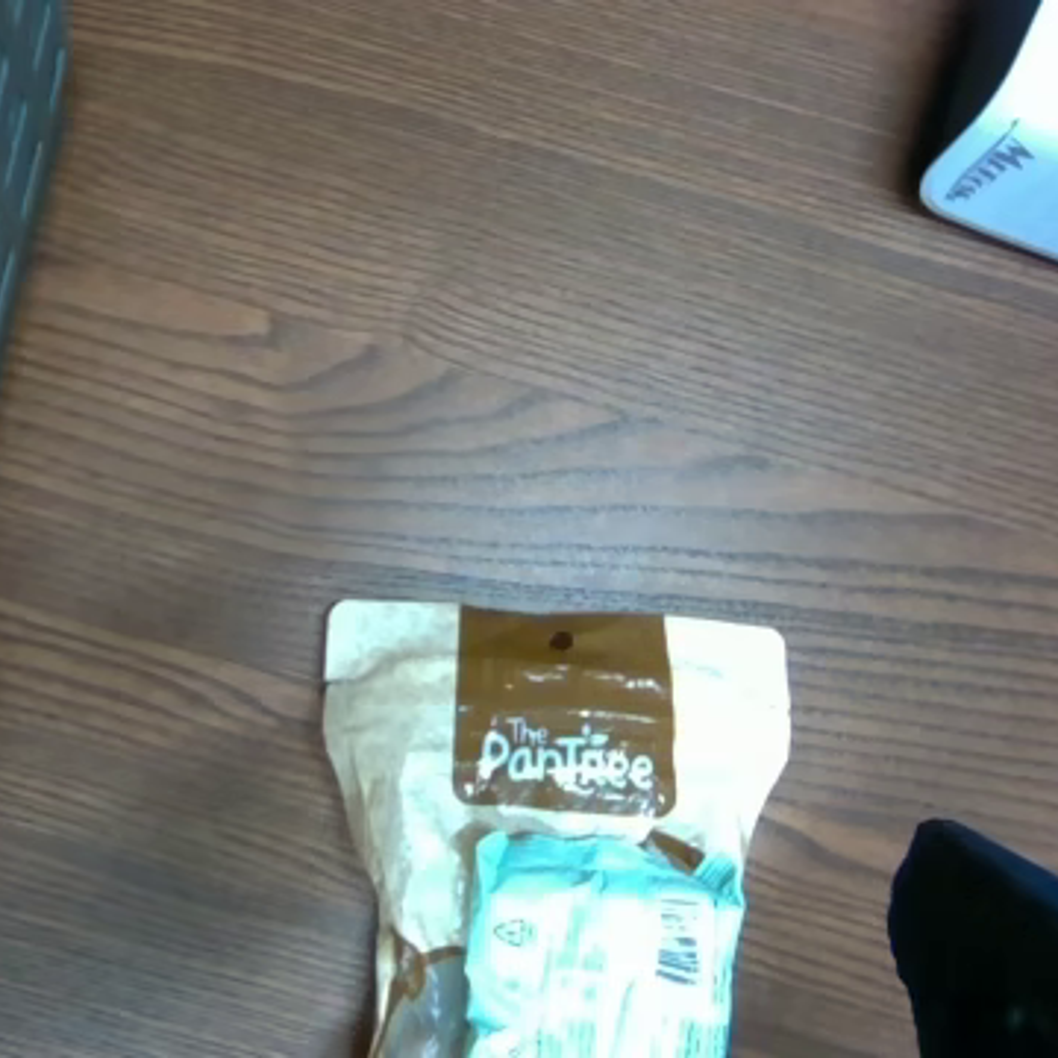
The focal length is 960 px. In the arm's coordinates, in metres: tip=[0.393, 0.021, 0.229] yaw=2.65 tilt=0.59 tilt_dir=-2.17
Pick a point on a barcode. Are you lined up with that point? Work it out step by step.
Barcode: pixel (680, 909)
Spot straight below the gripper: (350, 720)
Offset right in the picture ~ 0.095 m
Offset up in the picture ~ -0.050 m
Picture right, in the arm's axes = (cos(yaw), sin(yaw)) = (cos(2.65), sin(2.65)) = (-0.882, 0.472)
Picture up, in the arm's axes = (-sin(yaw), cos(yaw)) = (-0.472, -0.882)
Move = offset right * picture right + offset up * picture up = 0.095 * (-0.882, 0.472) + (-0.050) * (-0.472, -0.882) = (-0.060, 0.089) m
Goal = tip + move = (0.393, 0.021) + (-0.060, 0.089) = (0.333, 0.110) m
Distance to move = sqrt((-0.060)**2 + 0.089**2) = 0.107 m
Lined up (within 0.02 m)? 0.107 >= 0.02, so no
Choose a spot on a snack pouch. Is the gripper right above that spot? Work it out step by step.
Snack pouch: pixel (556, 747)
Spot straight below the gripper: (350, 720)
Offset right in the picture ~ 0.064 m
Offset up in the picture ~ -0.007 m
Picture right, in the arm's axes = (cos(yaw), sin(yaw)) = (cos(2.65), sin(2.65)) = (-0.882, 0.472)
Picture up, in the arm's axes = (-sin(yaw), cos(yaw)) = (-0.472, -0.882)
Move = offset right * picture right + offset up * picture up = 0.064 * (-0.882, 0.472) + (-0.007) * (-0.472, -0.882) = (-0.053, 0.036) m
Goal = tip + move = (0.393, 0.021) + (-0.053, 0.036) = (0.340, 0.057) m
Distance to move = sqrt((-0.053)**2 + 0.036**2) = 0.064 m
Lined up (within 0.02 m)? 0.064 >= 0.02, so no
